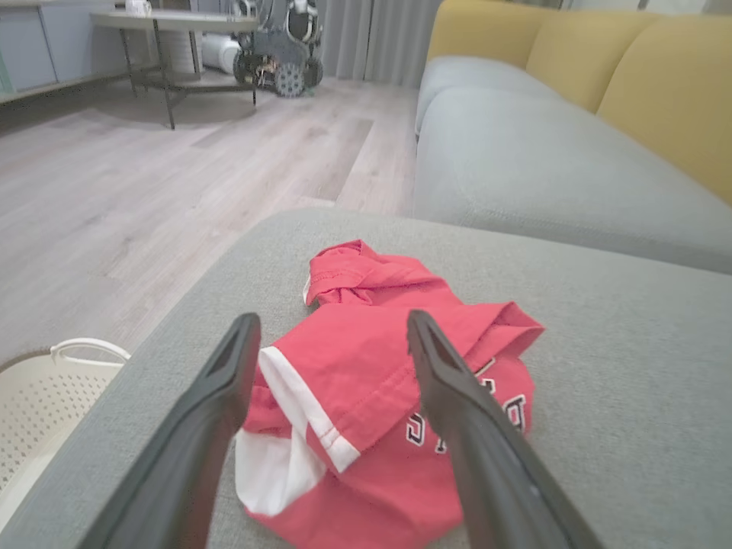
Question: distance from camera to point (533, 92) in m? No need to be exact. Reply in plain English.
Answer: It's 1.48 m away.

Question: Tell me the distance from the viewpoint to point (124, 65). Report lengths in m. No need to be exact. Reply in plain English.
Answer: Close to 2.00 m.

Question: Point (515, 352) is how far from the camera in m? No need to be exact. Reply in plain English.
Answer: 0.21 m, roughly.

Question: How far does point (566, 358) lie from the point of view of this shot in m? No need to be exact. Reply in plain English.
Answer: 0.28 m, roughly.

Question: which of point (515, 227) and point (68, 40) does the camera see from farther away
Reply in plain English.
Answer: point (68, 40)

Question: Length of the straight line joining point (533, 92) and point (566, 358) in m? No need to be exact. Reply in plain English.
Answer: Somewhere around 1.49 m.

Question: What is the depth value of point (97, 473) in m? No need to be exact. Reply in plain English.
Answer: I'd say 0.19 m.

